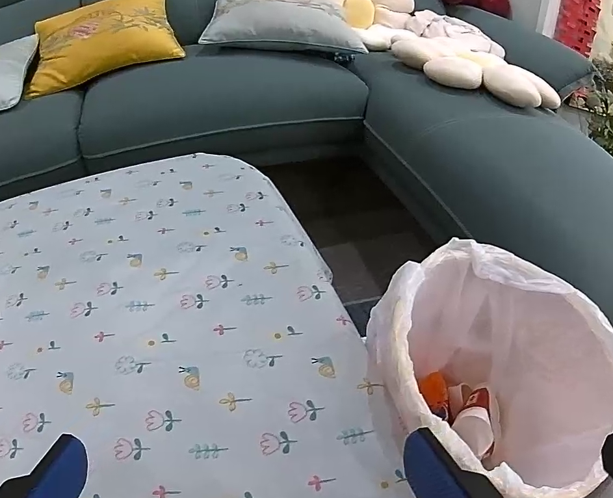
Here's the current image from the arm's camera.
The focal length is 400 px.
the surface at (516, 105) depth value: 88.1 centimeters
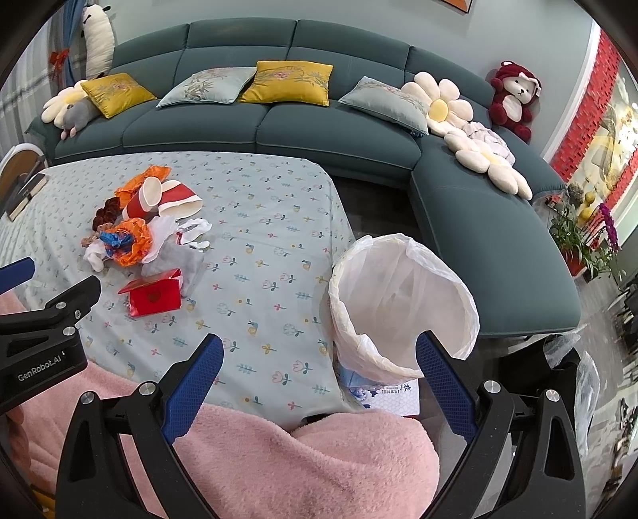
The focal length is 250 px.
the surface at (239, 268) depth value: 36.8 centimeters
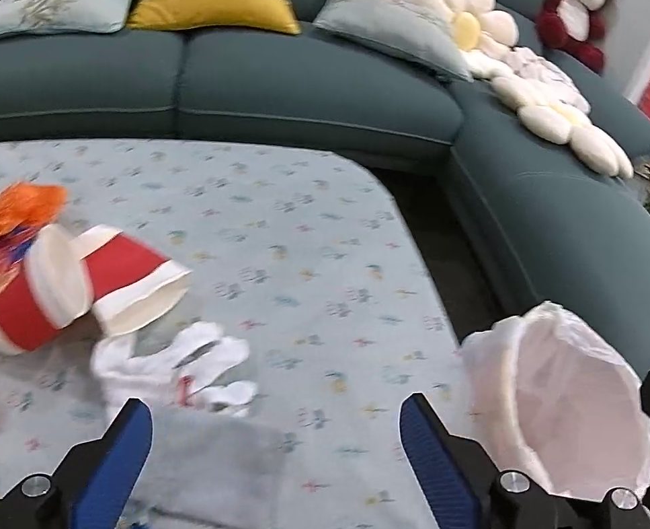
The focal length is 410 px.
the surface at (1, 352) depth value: 24.0 centimeters
